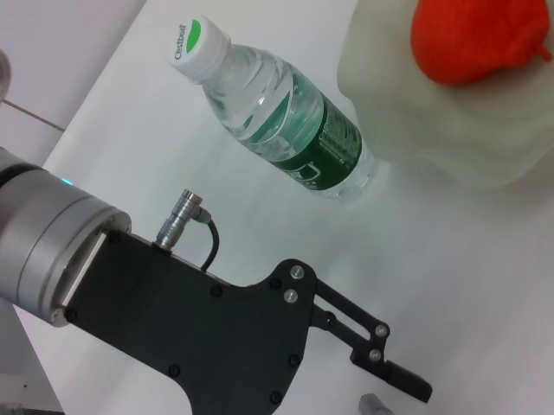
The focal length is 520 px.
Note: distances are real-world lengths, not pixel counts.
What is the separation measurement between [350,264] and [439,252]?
0.07 metres

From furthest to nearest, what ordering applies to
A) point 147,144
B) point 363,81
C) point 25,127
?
point 25,127 > point 147,144 > point 363,81

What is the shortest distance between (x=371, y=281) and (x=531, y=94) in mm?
162

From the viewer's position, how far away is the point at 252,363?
0.21 m

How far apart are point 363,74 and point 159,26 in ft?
1.26

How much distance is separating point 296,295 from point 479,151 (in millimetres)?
197

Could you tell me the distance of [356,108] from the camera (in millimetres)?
353

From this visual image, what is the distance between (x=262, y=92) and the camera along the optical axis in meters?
0.31

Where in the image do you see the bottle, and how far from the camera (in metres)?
(277, 117), 0.316 metres

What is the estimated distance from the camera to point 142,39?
67.9 cm

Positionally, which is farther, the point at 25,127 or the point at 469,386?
the point at 25,127

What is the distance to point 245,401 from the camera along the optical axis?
21.1 cm

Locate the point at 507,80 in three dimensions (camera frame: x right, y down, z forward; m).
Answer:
(0.152, -0.086, 0.357)

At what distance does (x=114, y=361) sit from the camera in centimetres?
49.7

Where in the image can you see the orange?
(472, 35)

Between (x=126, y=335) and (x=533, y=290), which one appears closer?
(x=126, y=335)

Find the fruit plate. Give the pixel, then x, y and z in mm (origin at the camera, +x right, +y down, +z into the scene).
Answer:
(485, 130), at (136, -53, 354)

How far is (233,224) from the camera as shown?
46.9cm

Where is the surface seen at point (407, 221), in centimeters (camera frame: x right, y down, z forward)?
(8.7, 0.9, 36.8)

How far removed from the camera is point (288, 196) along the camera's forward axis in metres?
0.44
